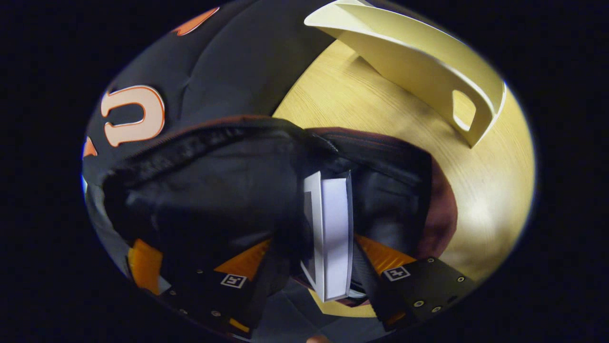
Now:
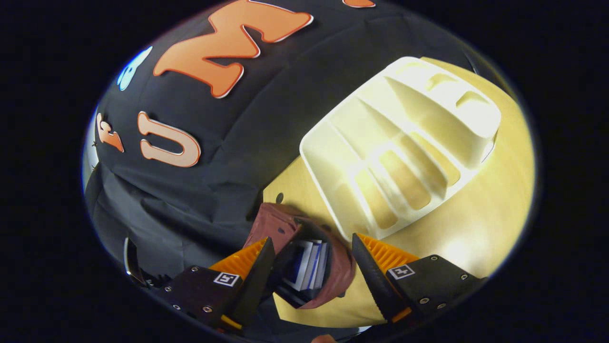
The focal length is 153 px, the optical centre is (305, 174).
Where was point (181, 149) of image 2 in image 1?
[142, 112]
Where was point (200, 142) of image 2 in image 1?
[160, 90]
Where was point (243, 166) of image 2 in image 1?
[222, 107]
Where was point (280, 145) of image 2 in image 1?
[266, 66]
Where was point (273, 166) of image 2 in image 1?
[262, 99]
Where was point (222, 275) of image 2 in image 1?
on the gripper
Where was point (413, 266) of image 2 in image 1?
on the gripper
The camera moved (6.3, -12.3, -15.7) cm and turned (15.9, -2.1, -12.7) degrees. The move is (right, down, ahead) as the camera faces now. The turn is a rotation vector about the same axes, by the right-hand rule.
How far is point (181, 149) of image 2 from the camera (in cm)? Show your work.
Match in image 1: (142, 112)
Lens distortion: too large to triangulate
Depth ≈ 42.1 cm
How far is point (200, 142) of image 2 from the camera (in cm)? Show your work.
Match in image 1: (160, 90)
Lens distortion: too large to triangulate
Depth ≈ 42.3 cm
